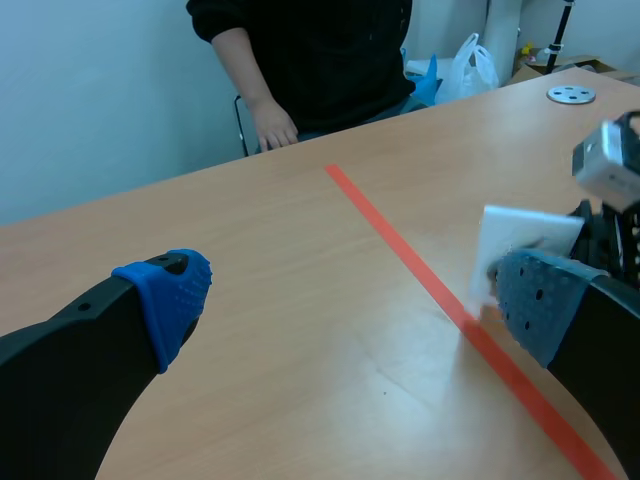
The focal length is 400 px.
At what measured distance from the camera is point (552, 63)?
60.77 inches

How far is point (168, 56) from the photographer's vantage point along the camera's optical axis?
869mm

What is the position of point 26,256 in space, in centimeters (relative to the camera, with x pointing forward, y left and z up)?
(48.7, 37.2, -1.1)

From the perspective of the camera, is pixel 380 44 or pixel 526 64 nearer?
pixel 380 44

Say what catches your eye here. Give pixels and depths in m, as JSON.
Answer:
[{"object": "card", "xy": [516, 241], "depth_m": 0.281}]

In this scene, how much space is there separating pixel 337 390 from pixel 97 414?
264 mm

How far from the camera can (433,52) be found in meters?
2.262

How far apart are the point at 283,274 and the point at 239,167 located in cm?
25.0

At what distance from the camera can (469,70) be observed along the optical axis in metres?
1.888

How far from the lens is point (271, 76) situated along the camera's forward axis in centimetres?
84.0

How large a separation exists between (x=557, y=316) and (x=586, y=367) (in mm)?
12

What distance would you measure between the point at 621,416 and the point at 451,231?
39.3cm

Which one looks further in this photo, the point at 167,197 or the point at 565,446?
the point at 167,197

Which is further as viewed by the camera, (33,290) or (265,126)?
(265,126)

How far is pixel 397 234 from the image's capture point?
45.7 cm

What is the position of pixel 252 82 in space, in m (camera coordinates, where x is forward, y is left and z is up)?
(0.777, 0.141, 0.328)

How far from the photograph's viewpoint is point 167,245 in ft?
1.567

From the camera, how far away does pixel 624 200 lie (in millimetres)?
232
